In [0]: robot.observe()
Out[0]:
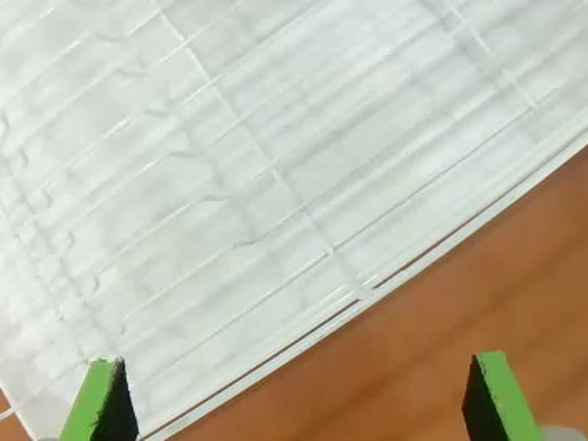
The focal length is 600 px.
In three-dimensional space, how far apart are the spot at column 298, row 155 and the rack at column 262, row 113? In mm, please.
28 mm
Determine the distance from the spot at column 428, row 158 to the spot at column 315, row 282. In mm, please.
81 mm
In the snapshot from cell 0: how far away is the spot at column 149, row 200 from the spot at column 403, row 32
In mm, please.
156 mm
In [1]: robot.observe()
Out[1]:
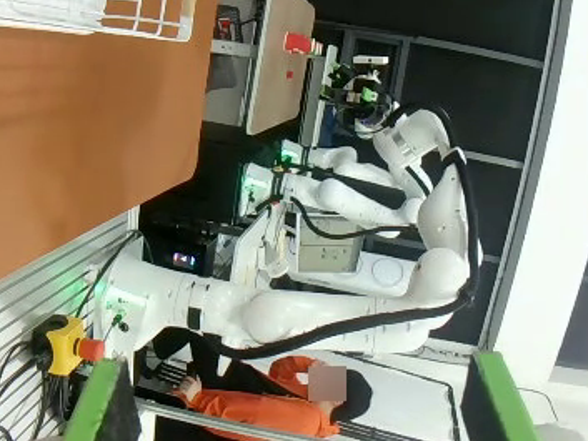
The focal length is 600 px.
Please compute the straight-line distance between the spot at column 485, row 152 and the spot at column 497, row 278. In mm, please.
1010 mm
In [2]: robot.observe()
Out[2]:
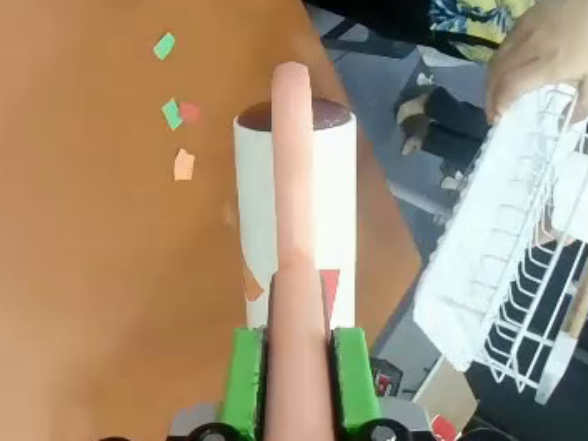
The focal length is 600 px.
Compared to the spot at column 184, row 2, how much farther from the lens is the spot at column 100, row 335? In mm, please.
86 mm
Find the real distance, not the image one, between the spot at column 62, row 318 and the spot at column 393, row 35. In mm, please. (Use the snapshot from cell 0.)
228 mm
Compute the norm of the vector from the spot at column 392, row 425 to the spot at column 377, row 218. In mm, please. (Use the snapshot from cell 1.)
2010 mm
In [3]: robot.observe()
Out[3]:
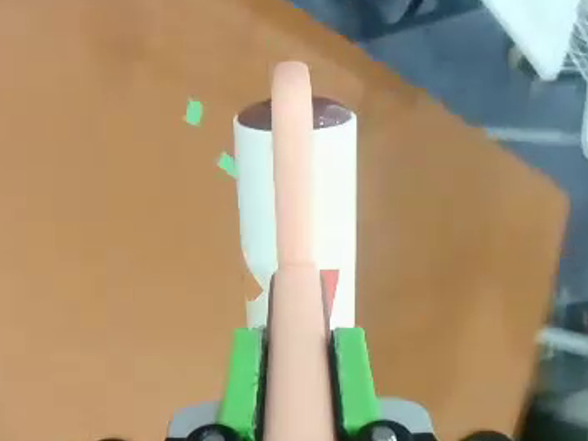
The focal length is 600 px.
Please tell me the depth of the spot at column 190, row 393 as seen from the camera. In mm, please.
594 mm
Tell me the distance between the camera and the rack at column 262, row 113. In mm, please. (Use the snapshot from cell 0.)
299 mm
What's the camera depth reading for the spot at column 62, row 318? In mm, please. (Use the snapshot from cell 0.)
304 mm
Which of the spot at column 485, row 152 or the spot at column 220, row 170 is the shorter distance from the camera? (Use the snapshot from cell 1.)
the spot at column 220, row 170
